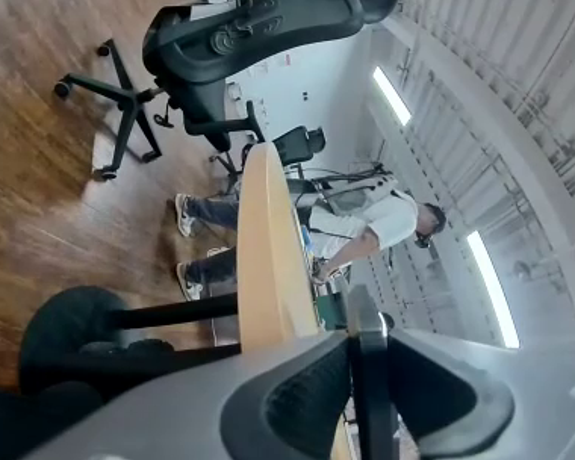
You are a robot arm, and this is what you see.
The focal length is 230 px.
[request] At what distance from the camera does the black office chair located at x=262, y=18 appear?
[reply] about 62.9 cm
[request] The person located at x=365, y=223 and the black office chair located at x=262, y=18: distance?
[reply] about 98.7 cm
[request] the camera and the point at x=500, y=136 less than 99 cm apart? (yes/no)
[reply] no
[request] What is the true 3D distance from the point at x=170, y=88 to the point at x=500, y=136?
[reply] about 254.0 cm
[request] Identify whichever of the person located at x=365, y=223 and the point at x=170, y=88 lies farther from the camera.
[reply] the person located at x=365, y=223
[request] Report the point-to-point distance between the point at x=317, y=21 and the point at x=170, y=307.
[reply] about 106.9 cm
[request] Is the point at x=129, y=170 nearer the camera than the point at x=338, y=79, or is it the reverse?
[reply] the point at x=129, y=170
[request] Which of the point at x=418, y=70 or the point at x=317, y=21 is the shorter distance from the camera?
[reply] the point at x=317, y=21
